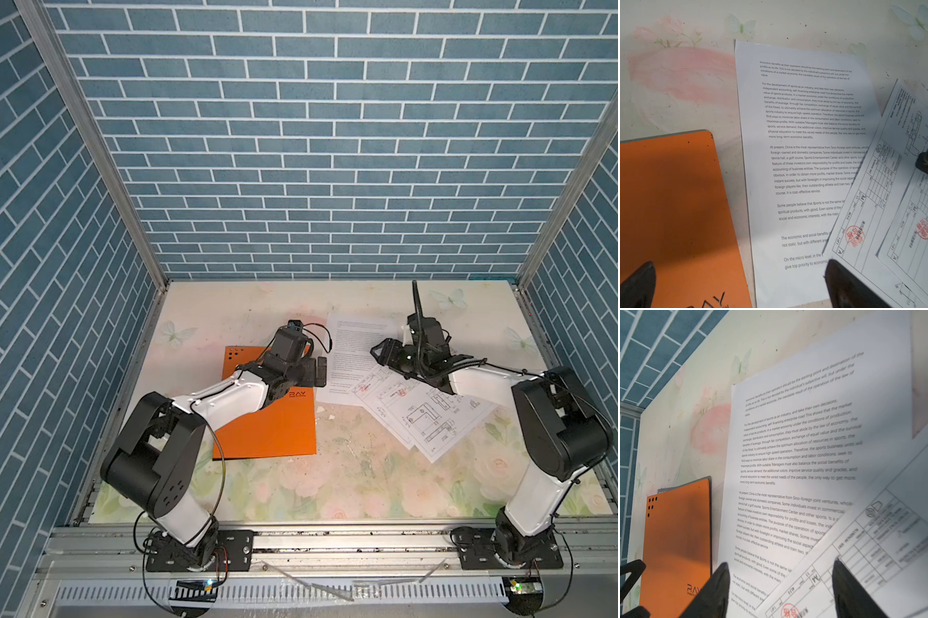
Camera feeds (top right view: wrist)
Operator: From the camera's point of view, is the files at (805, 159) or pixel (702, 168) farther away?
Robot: the files at (805, 159)
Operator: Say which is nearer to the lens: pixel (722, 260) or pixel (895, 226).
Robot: pixel (722, 260)
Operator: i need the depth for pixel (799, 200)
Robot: about 7.7 inches
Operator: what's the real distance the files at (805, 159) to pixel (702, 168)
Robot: about 4.7 inches
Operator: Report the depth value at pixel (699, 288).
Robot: about 5.1 inches
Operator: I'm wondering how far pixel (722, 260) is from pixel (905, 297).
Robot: about 8.2 inches
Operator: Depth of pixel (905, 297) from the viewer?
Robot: about 8.3 inches
